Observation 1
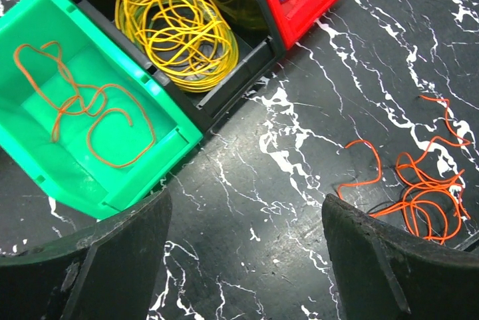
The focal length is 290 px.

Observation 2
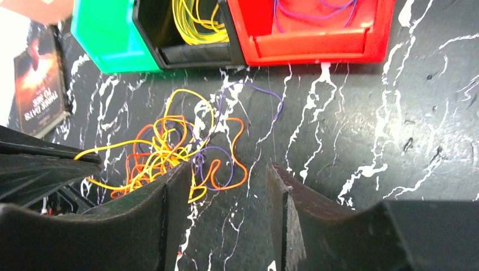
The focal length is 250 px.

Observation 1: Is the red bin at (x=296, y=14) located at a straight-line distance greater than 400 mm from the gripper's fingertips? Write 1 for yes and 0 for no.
0
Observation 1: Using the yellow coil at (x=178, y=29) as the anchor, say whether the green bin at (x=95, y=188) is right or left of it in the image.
left
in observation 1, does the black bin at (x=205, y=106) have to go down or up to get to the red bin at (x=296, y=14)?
up
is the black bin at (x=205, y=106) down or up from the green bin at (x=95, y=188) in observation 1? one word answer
up
